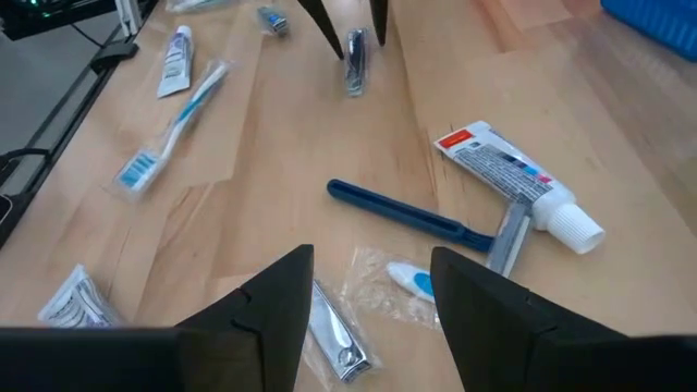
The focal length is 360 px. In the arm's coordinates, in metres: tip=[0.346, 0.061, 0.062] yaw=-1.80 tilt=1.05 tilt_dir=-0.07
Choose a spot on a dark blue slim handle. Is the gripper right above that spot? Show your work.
Dark blue slim handle: pixel (410, 216)
Where the gripper would land: (408, 334)
Gap right in the image ~ 0.007 m
Gap up in the image ~ 0.061 m
Image right, in the arm's axes = (cos(yaw), sin(yaw)) = (cos(-1.80), sin(-1.80)) = (-0.227, -0.974)
Image up, in the arm's axes = (-sin(yaw), cos(yaw)) = (0.974, -0.227)
Move = gap right * image right + gap up * image up = 0.007 * (-0.227, -0.974) + 0.061 * (0.974, -0.227) = (0.058, -0.021) m
Target = tip + move = (0.346, 0.061) + (0.058, -0.021) = (0.404, 0.040) m
Distance to move = sqrt(0.058**2 + (-0.021)**2) = 0.062 m
Lined up (within 0.02 m)? 0.062 >= 0.02, so no
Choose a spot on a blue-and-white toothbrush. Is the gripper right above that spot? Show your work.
Blue-and-white toothbrush: pixel (136, 175)
Where the gripper would land: (408, 334)
Gap right in the image ~ -0.189 m
Gap up in the image ~ 0.123 m
Image right, in the arm's axes = (cos(yaw), sin(yaw)) = (cos(-1.80), sin(-1.80)) = (-0.227, -0.974)
Image up, in the arm's axes = (-sin(yaw), cos(yaw)) = (0.974, -0.227)
Move = gap right * image right + gap up * image up = -0.189 * (-0.227, -0.974) + 0.123 * (0.974, -0.227) = (0.163, 0.156) m
Target = tip + move = (0.346, 0.061) + (0.163, 0.156) = (0.509, 0.217) m
Distance to move = sqrt(0.163**2 + 0.156**2) = 0.226 m
Lined up (within 0.02 m)? 0.226 >= 0.02, so no
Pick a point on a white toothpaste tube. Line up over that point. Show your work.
White toothpaste tube: pixel (475, 147)
Where the gripper would land: (408, 334)
Gap right in the image ~ 0.051 m
Gap up in the image ~ 0.102 m
Image right, in the arm's axes = (cos(yaw), sin(yaw)) = (cos(-1.80), sin(-1.80)) = (-0.227, -0.974)
Image up, in the arm's axes = (-sin(yaw), cos(yaw)) = (0.974, -0.227)
Move = gap right * image right + gap up * image up = 0.051 * (-0.227, -0.974) + 0.102 * (0.974, -0.227) = (0.088, -0.073) m
Target = tip + move = (0.346, 0.061) + (0.088, -0.073) = (0.434, -0.012) m
Distance to move = sqrt(0.088**2 + (-0.073)**2) = 0.114 m
Lined up to begin with (within 0.02 m)? 0.114 >= 0.02, so no
